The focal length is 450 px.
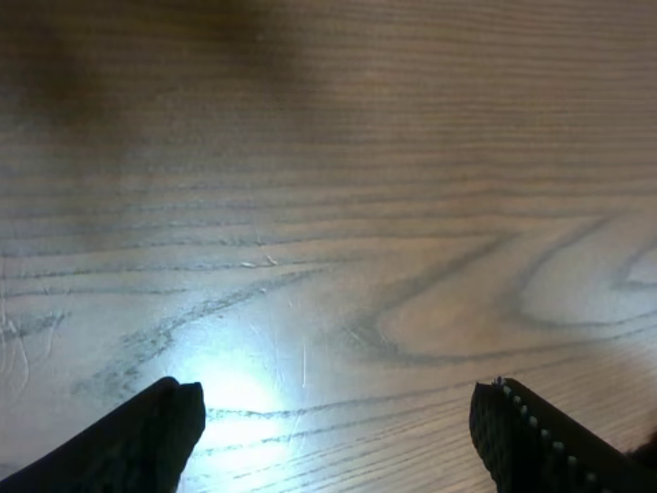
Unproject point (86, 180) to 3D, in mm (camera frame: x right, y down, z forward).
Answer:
(-87, -24, 163)

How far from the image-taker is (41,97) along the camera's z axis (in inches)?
5.98

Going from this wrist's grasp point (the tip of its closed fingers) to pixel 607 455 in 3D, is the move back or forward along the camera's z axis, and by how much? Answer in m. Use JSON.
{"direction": "back", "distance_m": 0.034}

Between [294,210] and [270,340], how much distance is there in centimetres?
6.1

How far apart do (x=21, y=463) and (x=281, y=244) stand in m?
0.134

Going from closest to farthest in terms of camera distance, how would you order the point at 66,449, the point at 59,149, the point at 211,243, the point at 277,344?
the point at 66,449
the point at 59,149
the point at 211,243
the point at 277,344

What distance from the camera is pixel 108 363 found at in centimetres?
18.0

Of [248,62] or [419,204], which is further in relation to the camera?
[419,204]

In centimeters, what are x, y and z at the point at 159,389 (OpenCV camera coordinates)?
(-3.3, 2.8, 8.7)

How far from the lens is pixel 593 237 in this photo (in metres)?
0.272

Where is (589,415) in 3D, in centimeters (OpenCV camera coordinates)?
(18.9, 12.3, 31.5)

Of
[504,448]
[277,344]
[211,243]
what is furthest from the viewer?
[277,344]

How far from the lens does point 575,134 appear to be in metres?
0.248

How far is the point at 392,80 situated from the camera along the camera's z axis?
0.650 ft

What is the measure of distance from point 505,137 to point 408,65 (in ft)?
0.225

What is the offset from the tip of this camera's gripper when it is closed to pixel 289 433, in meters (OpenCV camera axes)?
(-0.021, 0.059, 0.125)

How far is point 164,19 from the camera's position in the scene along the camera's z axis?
0.160m

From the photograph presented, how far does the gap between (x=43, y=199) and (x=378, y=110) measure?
0.137 metres

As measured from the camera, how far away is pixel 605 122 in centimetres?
25.4

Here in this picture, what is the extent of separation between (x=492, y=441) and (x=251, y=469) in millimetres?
158

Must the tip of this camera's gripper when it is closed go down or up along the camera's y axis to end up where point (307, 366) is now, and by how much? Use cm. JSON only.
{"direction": "down", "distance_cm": 2.4}

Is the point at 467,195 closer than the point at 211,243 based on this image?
No

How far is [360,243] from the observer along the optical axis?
0.211 metres

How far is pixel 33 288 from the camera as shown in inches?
6.46

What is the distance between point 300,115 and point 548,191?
15.2cm

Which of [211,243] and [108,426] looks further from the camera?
[211,243]

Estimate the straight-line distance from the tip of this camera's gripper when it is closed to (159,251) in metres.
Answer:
0.112
